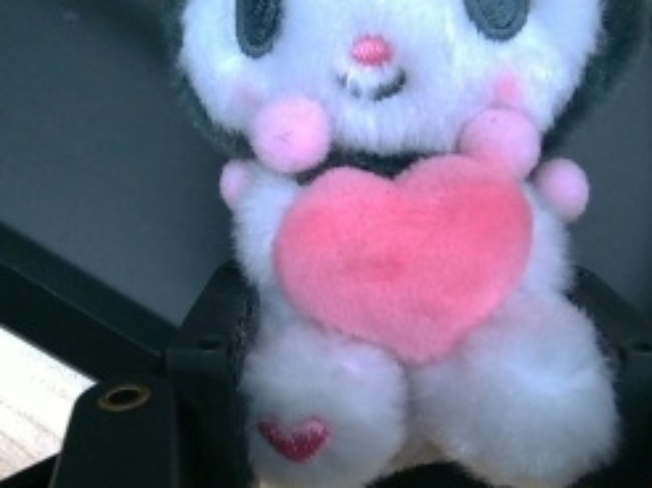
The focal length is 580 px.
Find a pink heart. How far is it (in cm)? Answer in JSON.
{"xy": [401, 253], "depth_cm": 7.2}
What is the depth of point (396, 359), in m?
0.076
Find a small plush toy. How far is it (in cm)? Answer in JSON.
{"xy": [385, 75], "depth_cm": 7.6}
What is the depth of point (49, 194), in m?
0.133
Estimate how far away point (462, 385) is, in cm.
7.3
